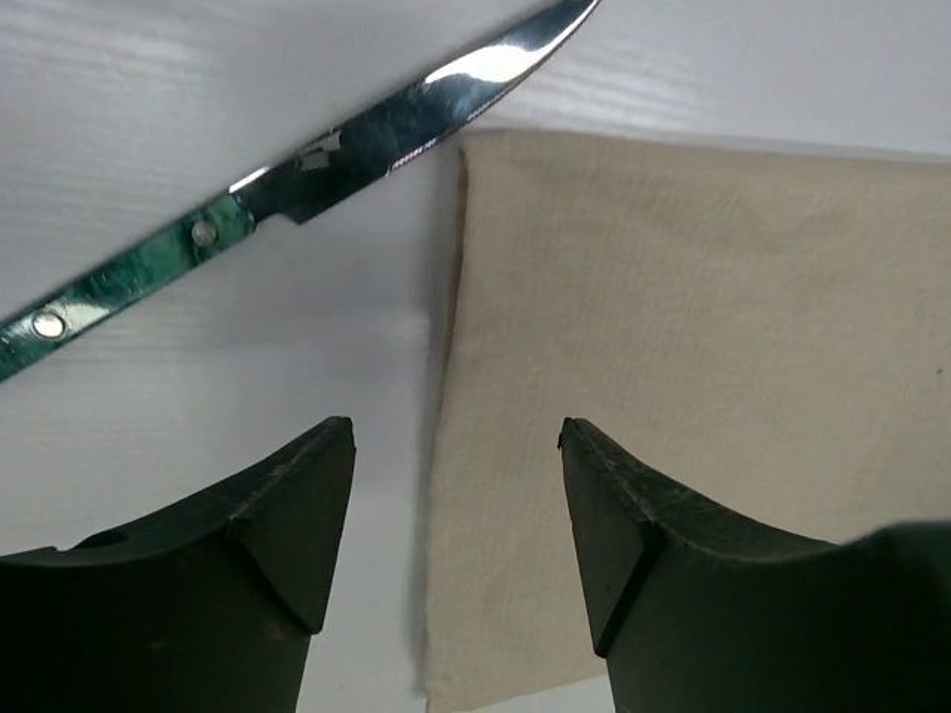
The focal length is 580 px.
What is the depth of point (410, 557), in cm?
22.3
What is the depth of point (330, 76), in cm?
14.8
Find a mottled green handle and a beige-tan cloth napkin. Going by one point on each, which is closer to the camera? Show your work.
Mottled green handle: pixel (170, 253), depth: about 15.2 cm
Beige-tan cloth napkin: pixel (737, 311), depth: about 21.6 cm
Compare the depths: 15.2 < 21.6
Closer to the camera: mottled green handle
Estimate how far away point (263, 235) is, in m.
0.16
